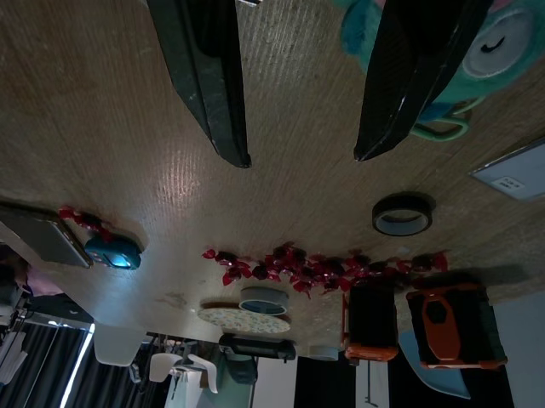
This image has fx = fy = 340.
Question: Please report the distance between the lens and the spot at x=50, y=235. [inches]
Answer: 16.4

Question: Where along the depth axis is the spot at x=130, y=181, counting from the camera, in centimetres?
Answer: 30.5

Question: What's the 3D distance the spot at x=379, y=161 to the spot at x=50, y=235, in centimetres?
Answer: 39.2

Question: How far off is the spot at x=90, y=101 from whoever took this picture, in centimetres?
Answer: 22.5

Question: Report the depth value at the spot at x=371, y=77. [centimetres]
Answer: 9.5

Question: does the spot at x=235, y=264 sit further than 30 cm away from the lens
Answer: yes

